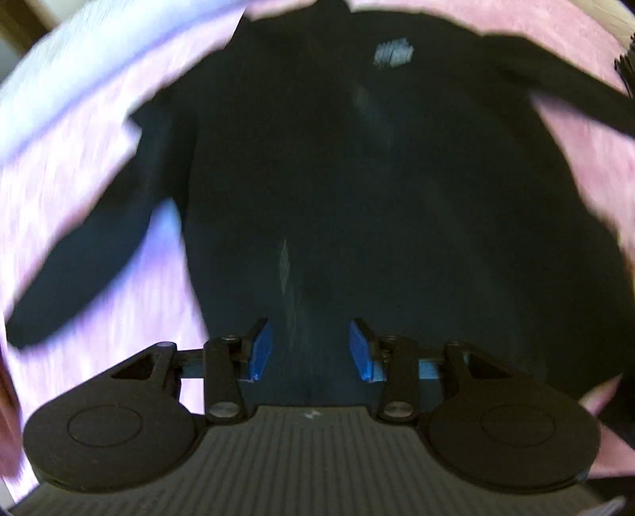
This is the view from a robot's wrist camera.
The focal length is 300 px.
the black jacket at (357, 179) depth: 26.1 cm.
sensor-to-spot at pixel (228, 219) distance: 26.5 cm.
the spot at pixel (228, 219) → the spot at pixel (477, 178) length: 23.8 cm.
